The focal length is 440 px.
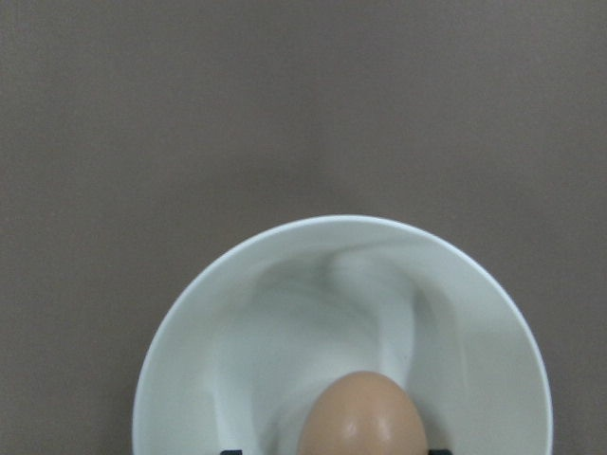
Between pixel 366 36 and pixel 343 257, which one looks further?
pixel 366 36

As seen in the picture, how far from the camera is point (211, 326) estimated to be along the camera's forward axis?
0.509ft

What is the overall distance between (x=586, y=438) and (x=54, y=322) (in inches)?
8.43

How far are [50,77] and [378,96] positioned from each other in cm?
12.8

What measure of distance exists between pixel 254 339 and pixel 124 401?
56 millimetres

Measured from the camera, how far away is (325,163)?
17.4cm

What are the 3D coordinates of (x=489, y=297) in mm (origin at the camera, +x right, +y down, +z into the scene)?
(61, 22, 145)

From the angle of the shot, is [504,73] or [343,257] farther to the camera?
[504,73]

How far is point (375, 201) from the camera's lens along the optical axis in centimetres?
17.5

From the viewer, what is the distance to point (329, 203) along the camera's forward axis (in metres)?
0.174

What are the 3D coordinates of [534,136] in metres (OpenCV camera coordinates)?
(0.093, -0.038, 0.179)

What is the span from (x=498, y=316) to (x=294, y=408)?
0.080 m

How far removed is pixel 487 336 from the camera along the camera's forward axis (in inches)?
5.87

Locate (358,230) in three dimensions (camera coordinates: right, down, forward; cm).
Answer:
(1.8, 0.0, 14.6)

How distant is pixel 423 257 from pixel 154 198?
4.06 inches

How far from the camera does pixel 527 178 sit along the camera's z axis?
0.178 meters

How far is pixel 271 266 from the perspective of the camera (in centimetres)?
15.6

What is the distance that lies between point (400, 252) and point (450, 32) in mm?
96

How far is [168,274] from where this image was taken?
0.559ft

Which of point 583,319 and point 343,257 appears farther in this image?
point 583,319

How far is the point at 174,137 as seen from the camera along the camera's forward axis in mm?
172
